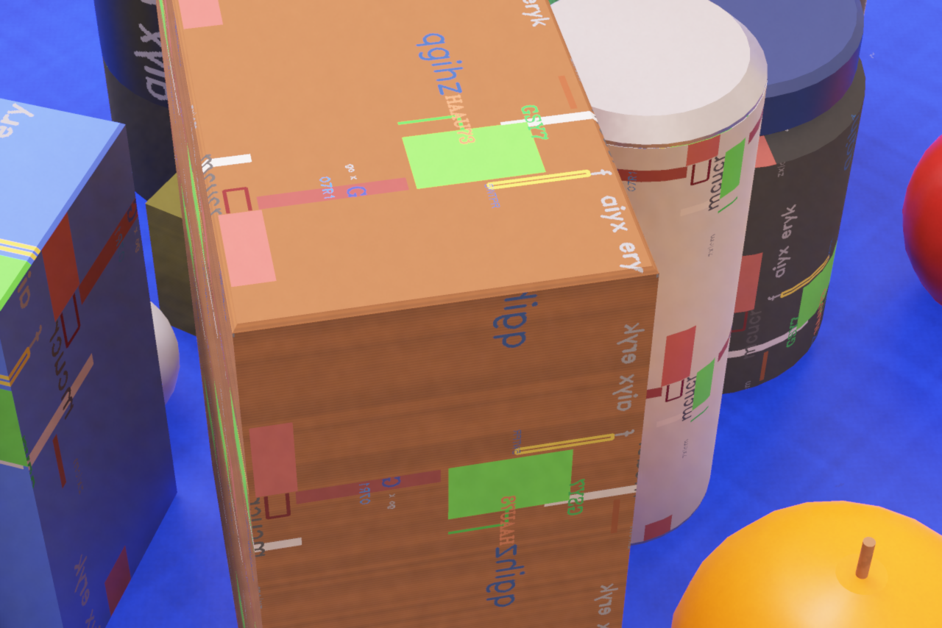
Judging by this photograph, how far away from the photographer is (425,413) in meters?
0.27

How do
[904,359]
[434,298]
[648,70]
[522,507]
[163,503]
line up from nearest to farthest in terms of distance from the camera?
[434,298] < [522,507] < [648,70] < [163,503] < [904,359]

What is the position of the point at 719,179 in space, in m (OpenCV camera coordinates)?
(0.051, -0.027, 0.409)

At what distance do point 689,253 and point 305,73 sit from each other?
0.15m

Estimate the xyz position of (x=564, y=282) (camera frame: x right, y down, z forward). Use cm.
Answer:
(1.2, -0.4, 26.1)

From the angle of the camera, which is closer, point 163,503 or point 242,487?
point 242,487

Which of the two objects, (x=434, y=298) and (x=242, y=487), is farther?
(x=242, y=487)

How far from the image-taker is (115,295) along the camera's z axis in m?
0.43

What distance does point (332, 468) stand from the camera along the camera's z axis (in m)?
0.28

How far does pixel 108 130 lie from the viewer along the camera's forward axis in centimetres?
41.3

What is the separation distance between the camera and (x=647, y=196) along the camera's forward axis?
15.93 inches

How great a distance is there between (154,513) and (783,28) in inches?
7.46

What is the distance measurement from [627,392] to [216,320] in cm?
6.9

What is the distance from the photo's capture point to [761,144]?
46.4 centimetres

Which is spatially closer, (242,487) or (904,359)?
(242,487)

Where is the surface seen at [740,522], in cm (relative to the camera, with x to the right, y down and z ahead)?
(6.7, 5.1, 49.5)

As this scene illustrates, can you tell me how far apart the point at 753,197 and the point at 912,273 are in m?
0.11

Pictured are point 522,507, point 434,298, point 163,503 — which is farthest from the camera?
point 163,503

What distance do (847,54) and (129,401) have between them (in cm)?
18.3

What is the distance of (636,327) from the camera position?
27.0cm

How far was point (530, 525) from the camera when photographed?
29.5cm

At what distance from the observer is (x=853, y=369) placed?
53.3 centimetres

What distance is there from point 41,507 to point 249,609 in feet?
0.26
